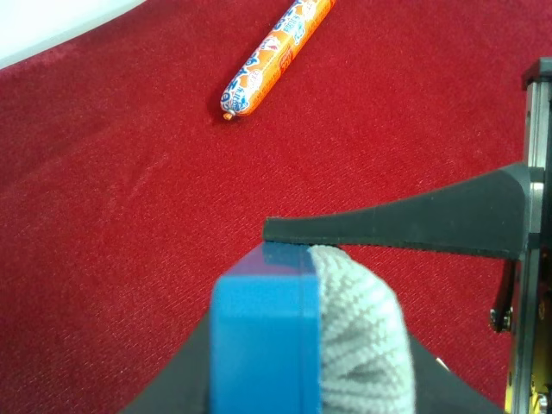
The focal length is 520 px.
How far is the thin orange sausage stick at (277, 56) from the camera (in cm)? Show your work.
Physical size ~ 2.8 cm
Opposite edges: (261, 44), (288, 65)
Size in the image = sqrt((288 - 261)**2 + (65 - 44)**2) = 34 px
Depth = focal length * physical size / size in the image = 520 * 2.8 / 34 = 42.8 cm
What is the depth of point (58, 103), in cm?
39.1
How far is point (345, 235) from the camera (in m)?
0.129
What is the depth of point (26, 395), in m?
0.319
